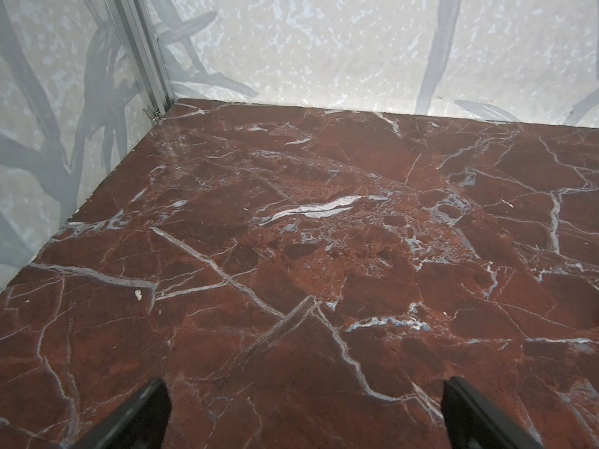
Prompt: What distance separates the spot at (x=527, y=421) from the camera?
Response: about 15.0 cm

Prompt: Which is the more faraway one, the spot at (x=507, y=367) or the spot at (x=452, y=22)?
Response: the spot at (x=452, y=22)

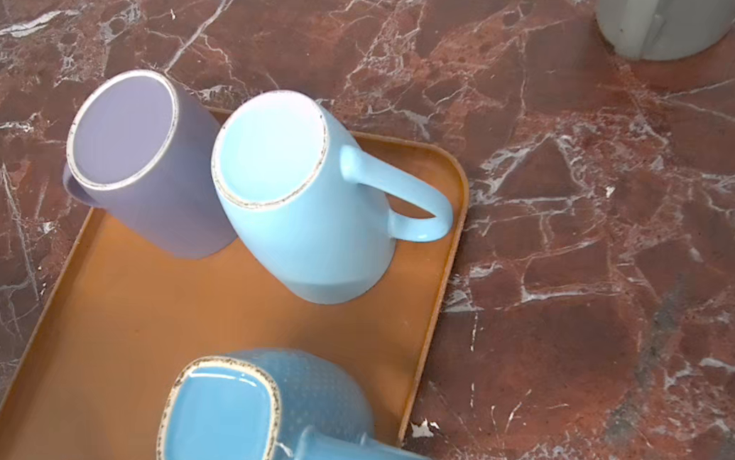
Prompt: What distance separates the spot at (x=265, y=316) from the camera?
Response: about 30.2 cm

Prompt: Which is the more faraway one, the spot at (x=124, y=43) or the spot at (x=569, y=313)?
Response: the spot at (x=124, y=43)

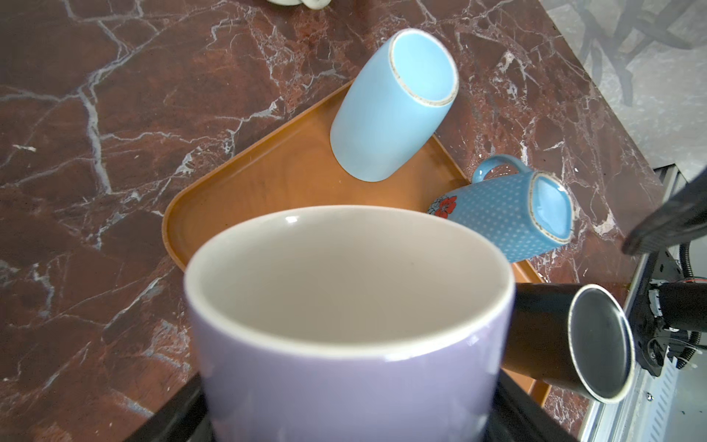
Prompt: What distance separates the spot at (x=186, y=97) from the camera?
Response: about 21.8 cm

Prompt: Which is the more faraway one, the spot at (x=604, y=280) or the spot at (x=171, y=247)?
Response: the spot at (x=604, y=280)

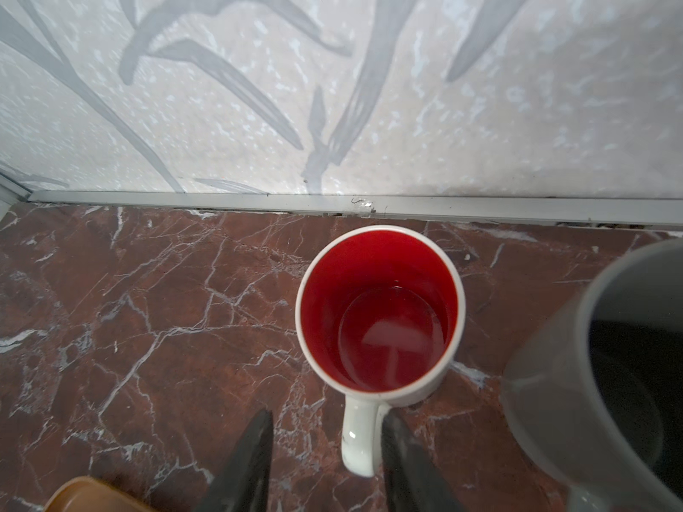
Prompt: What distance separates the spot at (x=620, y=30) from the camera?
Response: about 16.0 cm

